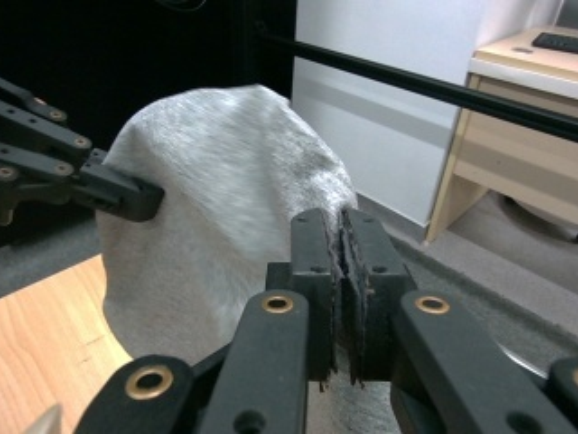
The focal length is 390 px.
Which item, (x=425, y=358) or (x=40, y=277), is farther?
(x=40, y=277)

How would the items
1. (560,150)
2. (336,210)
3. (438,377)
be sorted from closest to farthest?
1. (438,377)
2. (336,210)
3. (560,150)

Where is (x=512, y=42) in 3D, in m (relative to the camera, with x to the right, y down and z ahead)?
(0.693, -0.541, 1.192)

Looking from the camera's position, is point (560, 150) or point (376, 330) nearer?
point (376, 330)

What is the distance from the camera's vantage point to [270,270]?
0.09 metres

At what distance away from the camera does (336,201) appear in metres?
0.13

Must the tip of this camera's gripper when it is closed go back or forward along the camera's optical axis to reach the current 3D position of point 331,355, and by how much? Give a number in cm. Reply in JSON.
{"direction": "back", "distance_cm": 3.1}

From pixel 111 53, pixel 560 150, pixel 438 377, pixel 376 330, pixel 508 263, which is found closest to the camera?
pixel 438 377

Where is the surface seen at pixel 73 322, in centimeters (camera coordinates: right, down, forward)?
(-27.1, 13.3, 49.9)

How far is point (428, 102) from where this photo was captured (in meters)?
1.29

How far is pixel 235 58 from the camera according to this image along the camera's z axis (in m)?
1.40

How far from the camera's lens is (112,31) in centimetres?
129.7

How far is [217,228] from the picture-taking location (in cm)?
16.5

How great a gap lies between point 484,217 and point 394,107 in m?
0.68

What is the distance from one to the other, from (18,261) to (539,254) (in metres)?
1.96

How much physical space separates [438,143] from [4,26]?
1.35 metres

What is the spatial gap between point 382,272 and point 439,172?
1.40 metres

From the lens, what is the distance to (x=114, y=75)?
136.6cm

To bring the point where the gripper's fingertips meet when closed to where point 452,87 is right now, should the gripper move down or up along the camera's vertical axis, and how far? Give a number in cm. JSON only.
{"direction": "up", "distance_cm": 31.3}

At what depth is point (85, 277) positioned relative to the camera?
0.56 meters

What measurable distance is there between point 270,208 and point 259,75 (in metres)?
1.40

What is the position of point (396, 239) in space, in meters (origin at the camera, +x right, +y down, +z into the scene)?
(0.428, 0.090, 1.553)

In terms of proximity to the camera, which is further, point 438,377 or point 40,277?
point 40,277

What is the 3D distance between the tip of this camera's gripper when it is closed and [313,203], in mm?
18

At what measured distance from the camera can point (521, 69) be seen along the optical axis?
3.422 feet

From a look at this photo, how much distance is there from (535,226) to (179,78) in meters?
1.58

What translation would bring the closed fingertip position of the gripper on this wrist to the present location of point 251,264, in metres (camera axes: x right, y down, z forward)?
(-0.026, 0.012, 0.043)
